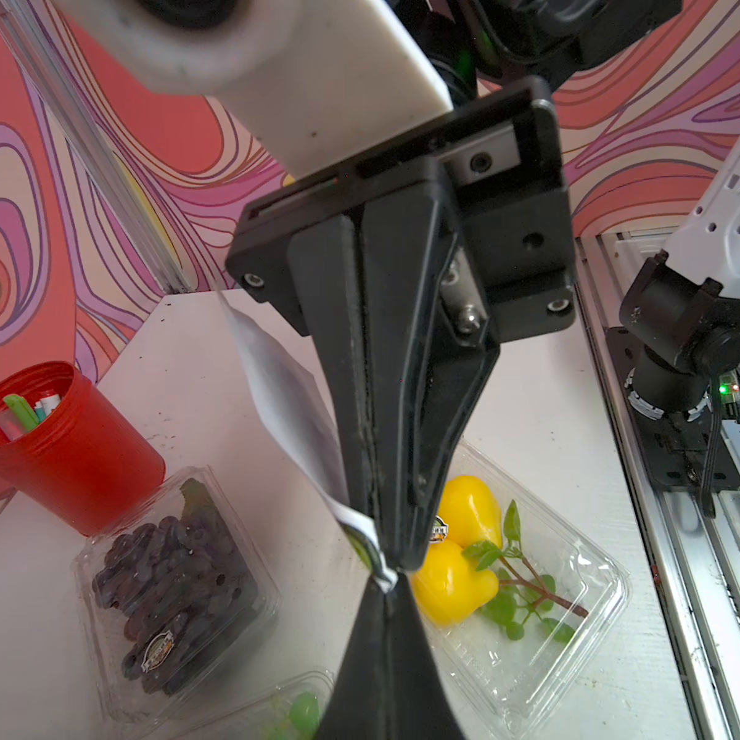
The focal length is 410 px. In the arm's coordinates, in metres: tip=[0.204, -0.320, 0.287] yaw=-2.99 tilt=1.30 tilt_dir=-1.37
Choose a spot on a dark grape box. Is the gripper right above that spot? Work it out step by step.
Dark grape box: pixel (179, 592)
Going straight down, the gripper lands at: (385, 597)
Error right in the image ≈ -0.203 m
Error up in the image ≈ 0.089 m
Image right, in the arm's axes = (cos(yaw), sin(yaw)) = (cos(-2.99), sin(-2.99)) = (-0.989, -0.151)
Image up, in the arm's axes = (-sin(yaw), cos(yaw)) = (0.151, -0.989)
Move = error right × image right + error up × image up = -0.203 × (-0.989, -0.151) + 0.089 × (0.151, -0.989) = (0.214, -0.057) m
Target = tip + move = (0.204, -0.320) + (0.214, -0.057) = (0.418, -0.377) m
Distance to move = √(0.214² + (-0.057)²) = 0.221 m
Lined up (within 0.02 m)? 0.221 ≥ 0.02, so no
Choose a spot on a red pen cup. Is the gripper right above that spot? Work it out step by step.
Red pen cup: pixel (84, 464)
Going straight down, the gripper lands at: (385, 597)
Error right in the image ≈ -0.333 m
Error up in the image ≈ 0.199 m
Image right, in the arm's axes = (cos(yaw), sin(yaw)) = (cos(-2.99), sin(-2.99)) = (-0.989, -0.151)
Image up, in the arm's axes = (-sin(yaw), cos(yaw)) = (0.151, -0.989)
Move = error right × image right + error up × image up = -0.333 × (-0.989, -0.151) + 0.199 × (0.151, -0.989) = (0.359, -0.147) m
Target = tip + move = (0.204, -0.320) + (0.359, -0.147) = (0.563, -0.467) m
Distance to move = √(0.359² + (-0.147)²) = 0.388 m
Lined up (within 0.02 m)? 0.388 ≥ 0.02, so no
